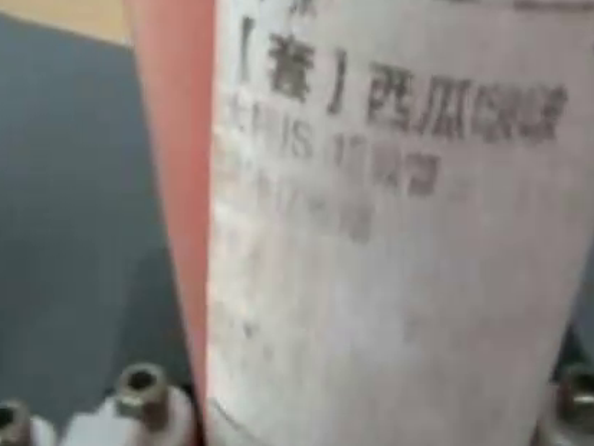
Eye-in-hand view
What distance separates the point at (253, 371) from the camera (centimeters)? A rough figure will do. Somewhere near 7 centimeters.
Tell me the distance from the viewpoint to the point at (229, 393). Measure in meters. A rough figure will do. Somewhere near 0.07 meters.
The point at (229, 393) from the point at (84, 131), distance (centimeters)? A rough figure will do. Straight line: 27 centimeters.
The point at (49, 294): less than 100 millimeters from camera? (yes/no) No.
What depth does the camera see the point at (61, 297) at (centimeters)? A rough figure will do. It's roughly 24 centimeters from the lens.
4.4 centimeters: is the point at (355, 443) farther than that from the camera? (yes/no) Yes.
